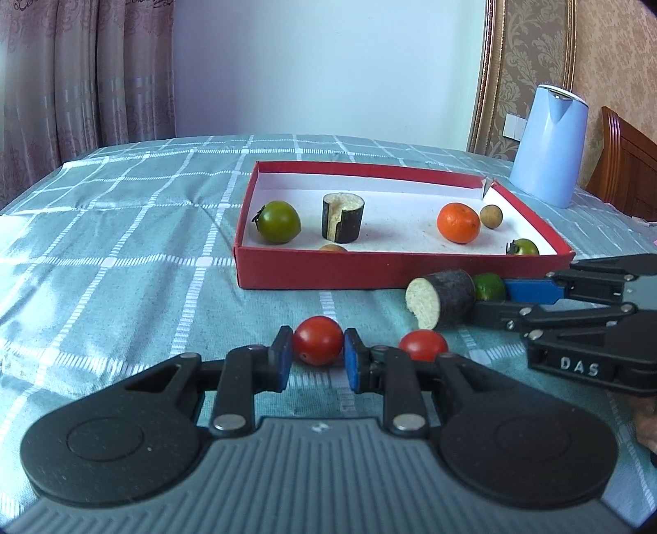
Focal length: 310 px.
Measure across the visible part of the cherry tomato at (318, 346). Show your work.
Actual size ~ 2.6 cm
Endpoints: (318, 316), (318, 366)
Size in pixels = 366 - 316 = 50 px
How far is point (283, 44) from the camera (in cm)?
95.8
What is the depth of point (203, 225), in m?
0.279
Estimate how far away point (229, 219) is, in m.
0.290
